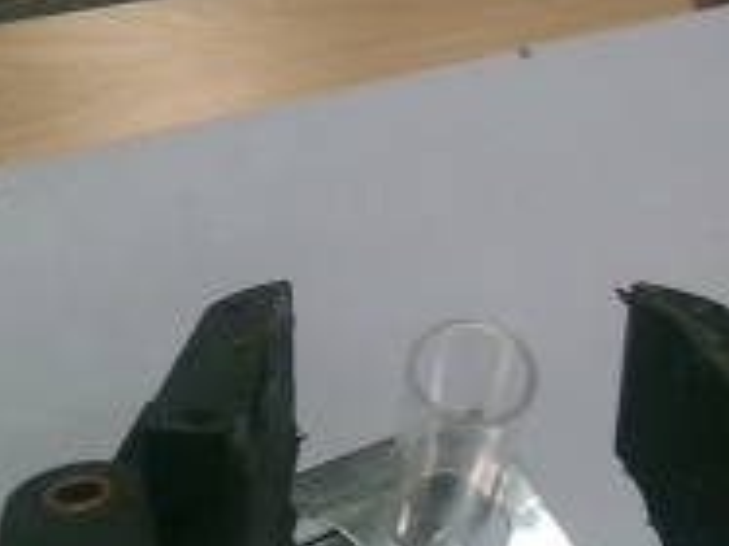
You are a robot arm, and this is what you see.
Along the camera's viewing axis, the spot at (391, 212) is 10.6 inches out.
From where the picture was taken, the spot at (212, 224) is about 10.1 inches away.
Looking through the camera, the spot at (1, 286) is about 9.1 inches away.
